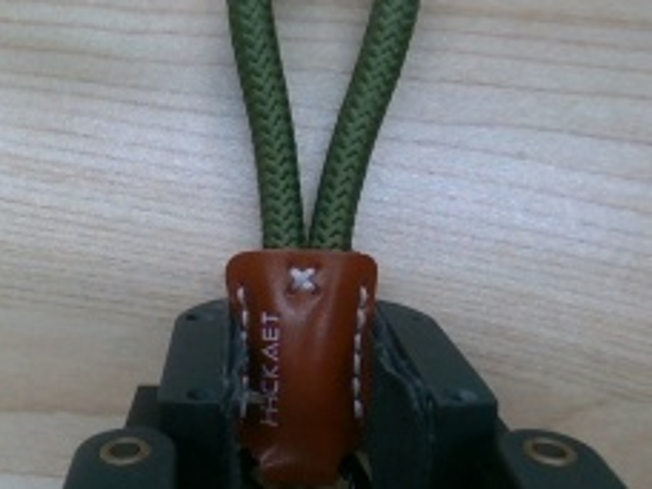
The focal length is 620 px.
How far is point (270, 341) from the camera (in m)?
0.085
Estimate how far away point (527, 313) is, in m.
0.109
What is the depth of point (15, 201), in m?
0.113
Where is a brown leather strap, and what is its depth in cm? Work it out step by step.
Location: (298, 290)
Endpoints: (301, 250), (301, 484)
Apparent size = 484 − 250 = 234 px
True size ≈ 3.2 cm
Distance from the camera = focal length × true size ÷ apparent size = 620 × 3.2 ÷ 234 = 8.5 cm
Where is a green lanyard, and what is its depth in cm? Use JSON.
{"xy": [270, 84], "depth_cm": 8.7}
